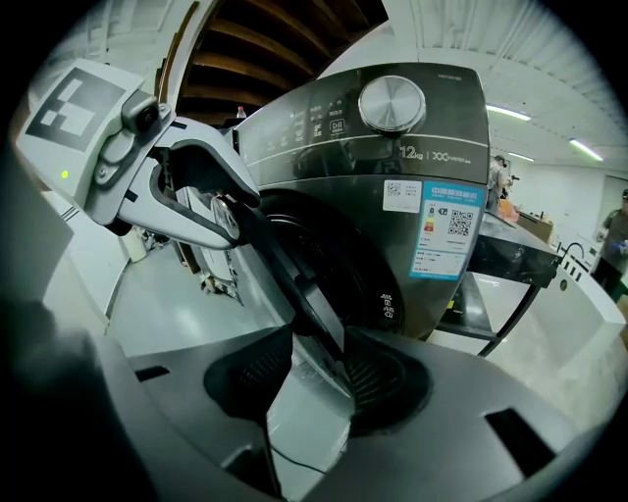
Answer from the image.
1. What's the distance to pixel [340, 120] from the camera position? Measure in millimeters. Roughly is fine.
Looks like 138 mm.
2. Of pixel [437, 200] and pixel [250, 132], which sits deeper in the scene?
Pixel [250, 132] sits farther back.
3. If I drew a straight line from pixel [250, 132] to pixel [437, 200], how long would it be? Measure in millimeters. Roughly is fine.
That's roughly 304 mm.
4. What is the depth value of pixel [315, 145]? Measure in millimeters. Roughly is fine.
Roughly 167 mm.
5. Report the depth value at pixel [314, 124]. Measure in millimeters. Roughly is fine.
154 mm from the camera.
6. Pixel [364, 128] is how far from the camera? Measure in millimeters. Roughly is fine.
Close to 131 mm.
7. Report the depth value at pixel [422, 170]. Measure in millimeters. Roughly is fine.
Approximately 122 mm.
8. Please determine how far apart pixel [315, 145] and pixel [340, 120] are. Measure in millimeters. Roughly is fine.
Just about 45 mm.
